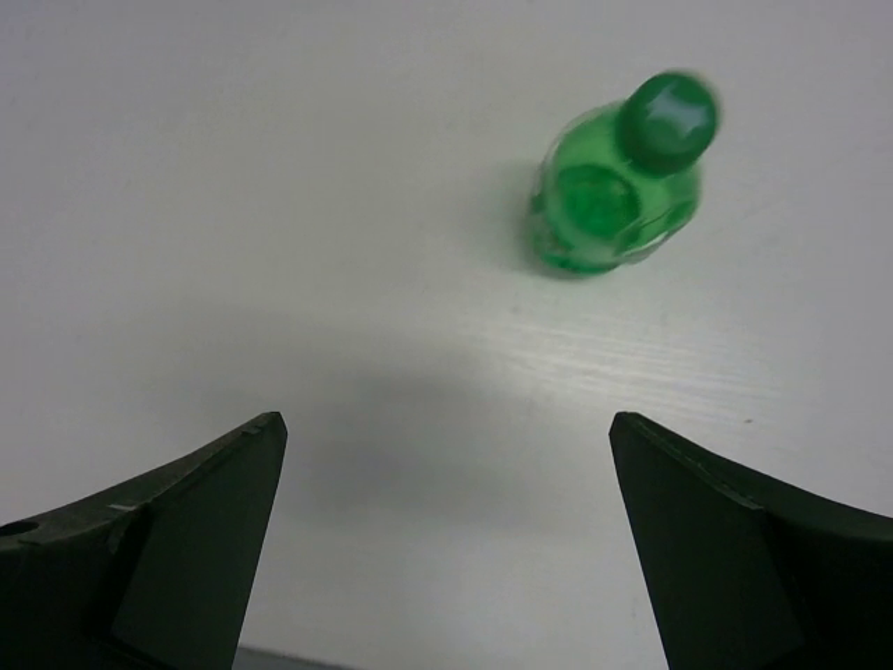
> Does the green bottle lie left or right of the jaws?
Right.
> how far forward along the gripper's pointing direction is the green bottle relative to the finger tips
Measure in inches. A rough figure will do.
4 in.
